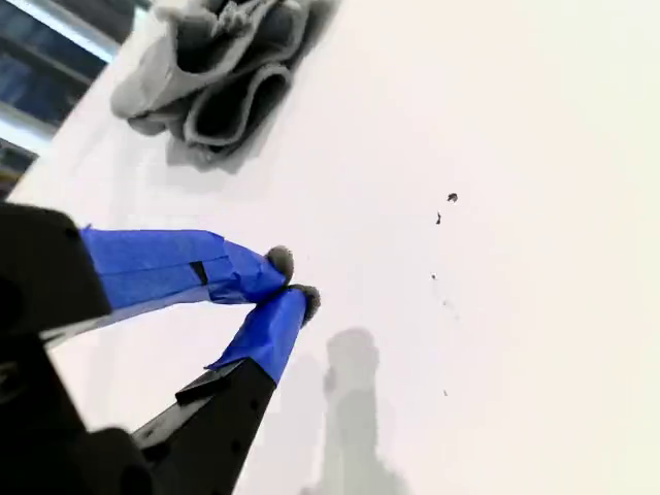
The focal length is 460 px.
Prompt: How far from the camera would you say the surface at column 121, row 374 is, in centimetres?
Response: 23.6 cm

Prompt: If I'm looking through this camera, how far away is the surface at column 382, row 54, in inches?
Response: 7.5 in

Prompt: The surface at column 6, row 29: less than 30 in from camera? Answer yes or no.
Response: no

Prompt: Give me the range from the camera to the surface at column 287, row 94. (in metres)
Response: 0.232 m

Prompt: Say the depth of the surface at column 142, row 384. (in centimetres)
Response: 22.0 cm

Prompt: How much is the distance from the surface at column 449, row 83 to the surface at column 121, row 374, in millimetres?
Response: 205 mm

